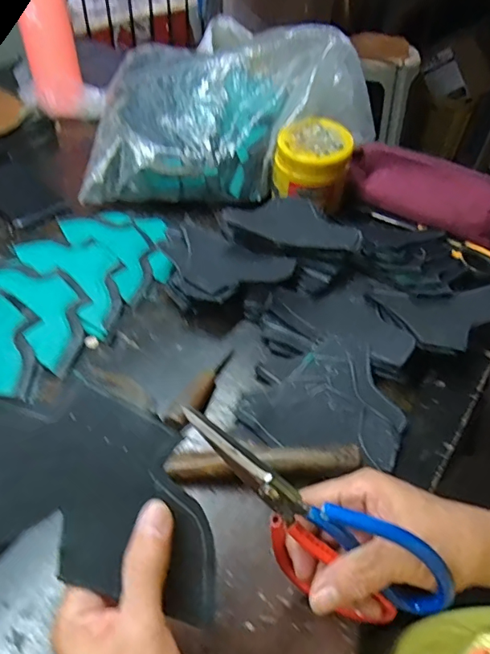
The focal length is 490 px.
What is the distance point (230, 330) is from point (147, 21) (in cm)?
197.0

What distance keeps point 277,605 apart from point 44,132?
75.1 centimetres

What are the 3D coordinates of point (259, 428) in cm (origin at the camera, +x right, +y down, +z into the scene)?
(1.3, 9.0, 43.4)

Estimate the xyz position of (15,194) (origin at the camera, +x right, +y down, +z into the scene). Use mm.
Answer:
(-313, -182, 667)

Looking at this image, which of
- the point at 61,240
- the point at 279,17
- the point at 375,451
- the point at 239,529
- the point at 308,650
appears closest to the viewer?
the point at 308,650

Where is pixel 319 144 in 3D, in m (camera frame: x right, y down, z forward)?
(0.092, -0.227, 0.606)

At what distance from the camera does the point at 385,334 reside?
1.598ft

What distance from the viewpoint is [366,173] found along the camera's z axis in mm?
674

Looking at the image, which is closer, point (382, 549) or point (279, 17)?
point (382, 549)

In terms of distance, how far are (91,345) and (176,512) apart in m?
0.277

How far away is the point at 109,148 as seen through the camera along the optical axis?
610 mm

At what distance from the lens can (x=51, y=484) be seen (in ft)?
0.842

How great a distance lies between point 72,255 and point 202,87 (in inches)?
11.18

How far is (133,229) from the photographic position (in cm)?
62.5

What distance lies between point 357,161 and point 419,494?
1.643 ft

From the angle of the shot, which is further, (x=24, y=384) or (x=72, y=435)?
(x=24, y=384)

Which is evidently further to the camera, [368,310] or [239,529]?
[368,310]

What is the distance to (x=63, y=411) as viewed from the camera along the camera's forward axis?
266 mm

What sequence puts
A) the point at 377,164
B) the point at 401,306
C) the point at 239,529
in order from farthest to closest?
the point at 377,164, the point at 401,306, the point at 239,529

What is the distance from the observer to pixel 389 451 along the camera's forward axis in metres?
0.424

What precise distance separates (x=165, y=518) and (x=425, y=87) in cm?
230.2

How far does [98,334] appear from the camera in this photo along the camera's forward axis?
20.02 inches

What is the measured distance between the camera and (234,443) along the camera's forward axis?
27.3cm
